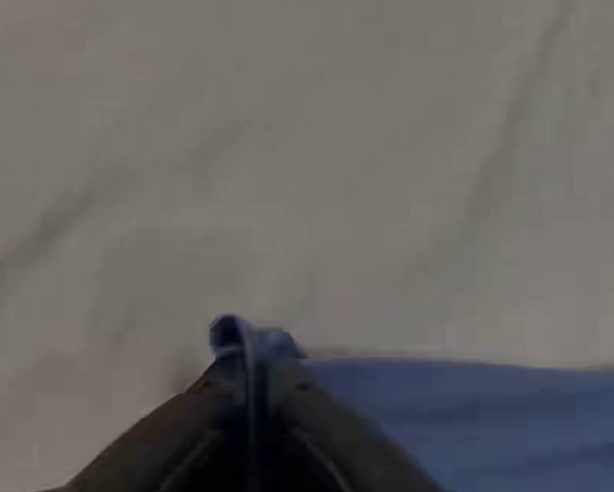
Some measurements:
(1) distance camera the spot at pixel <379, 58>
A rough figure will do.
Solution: 224 millimeters
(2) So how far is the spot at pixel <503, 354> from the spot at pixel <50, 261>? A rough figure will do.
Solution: 176 millimeters
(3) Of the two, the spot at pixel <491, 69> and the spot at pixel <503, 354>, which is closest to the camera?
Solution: the spot at pixel <503, 354>
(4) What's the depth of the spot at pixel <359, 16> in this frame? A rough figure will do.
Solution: 241 millimeters
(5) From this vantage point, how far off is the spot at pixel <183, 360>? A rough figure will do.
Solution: 138 millimeters
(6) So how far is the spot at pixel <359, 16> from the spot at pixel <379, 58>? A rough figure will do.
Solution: 41 millimeters
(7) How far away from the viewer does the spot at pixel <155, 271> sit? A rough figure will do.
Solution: 150 millimeters
